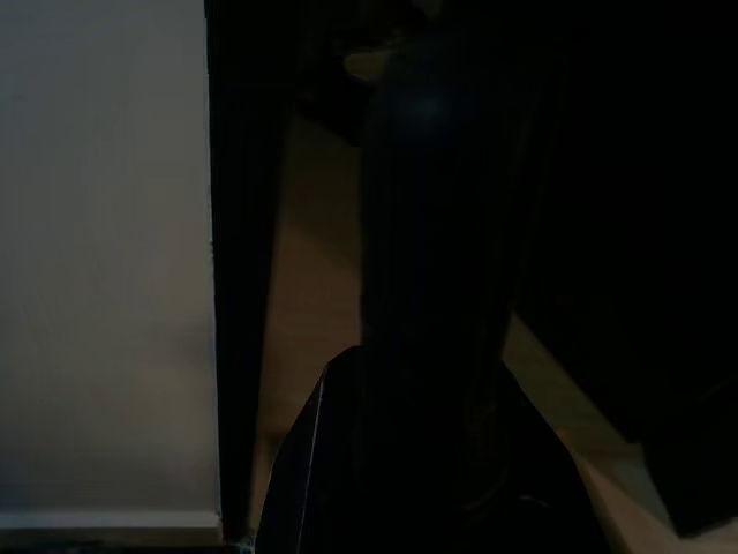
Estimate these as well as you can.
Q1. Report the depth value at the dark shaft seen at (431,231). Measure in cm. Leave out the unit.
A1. 4.8

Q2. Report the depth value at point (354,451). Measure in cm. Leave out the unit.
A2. 6.6

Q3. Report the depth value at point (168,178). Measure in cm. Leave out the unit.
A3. 23.2

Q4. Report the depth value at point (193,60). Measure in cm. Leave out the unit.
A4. 19.2

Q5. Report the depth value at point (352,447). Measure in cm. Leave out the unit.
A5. 6.7

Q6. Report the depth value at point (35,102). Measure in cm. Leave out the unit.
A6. 20.1

